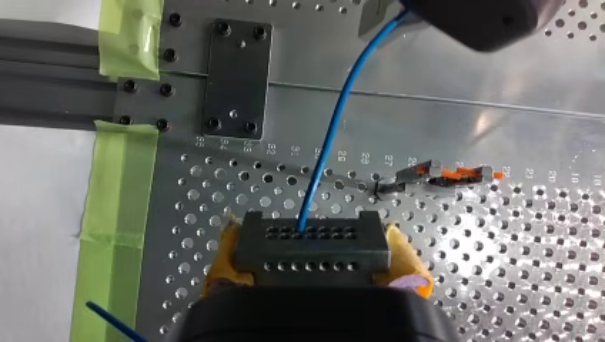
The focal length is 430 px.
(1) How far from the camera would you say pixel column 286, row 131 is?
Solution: About 36.2 cm
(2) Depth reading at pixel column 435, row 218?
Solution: About 36.3 cm
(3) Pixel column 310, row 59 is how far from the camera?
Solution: About 36.7 cm
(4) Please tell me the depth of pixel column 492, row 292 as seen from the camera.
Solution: About 35.9 cm
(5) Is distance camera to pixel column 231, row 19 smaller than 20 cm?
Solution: No
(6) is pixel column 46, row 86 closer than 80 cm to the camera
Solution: Yes
